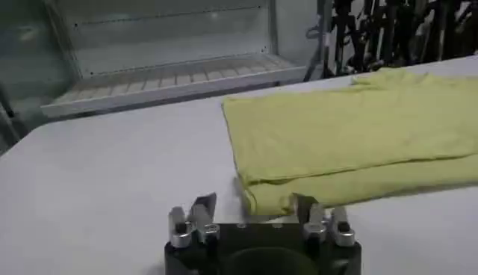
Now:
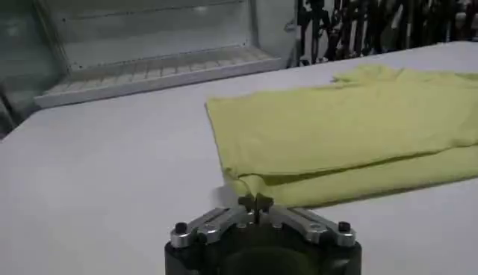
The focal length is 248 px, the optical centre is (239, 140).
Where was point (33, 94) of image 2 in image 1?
[40, 102]
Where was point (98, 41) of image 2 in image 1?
[111, 47]
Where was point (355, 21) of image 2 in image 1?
[383, 28]
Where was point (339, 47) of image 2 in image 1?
[366, 55]
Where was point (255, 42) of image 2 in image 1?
[274, 50]
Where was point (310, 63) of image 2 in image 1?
[333, 72]
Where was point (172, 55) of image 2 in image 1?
[187, 62]
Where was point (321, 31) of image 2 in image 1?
[347, 38]
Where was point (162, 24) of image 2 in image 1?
[177, 29]
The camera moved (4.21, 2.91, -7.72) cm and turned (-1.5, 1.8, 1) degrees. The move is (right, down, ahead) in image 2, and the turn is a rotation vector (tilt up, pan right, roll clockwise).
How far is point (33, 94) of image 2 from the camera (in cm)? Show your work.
Match in image 1: (40, 102)
Lens distortion: small
With the camera's turn undone = (40, 102) rotated by (1.5, -1.8, -1) degrees = (25, 98)
Disparity in x = 25 − 33 = -8 px, too small to triangulate
Estimated depth ≈ 85.8 cm
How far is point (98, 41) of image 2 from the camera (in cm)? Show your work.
Match in image 1: (111, 47)
Lens distortion: small
With the camera's turn undone = (111, 47) rotated by (1.5, -1.8, -1) degrees = (98, 40)
Disparity in y = 40 − 41 = -1 px, too small to triangulate
Estimated depth ≈ 111.1 cm
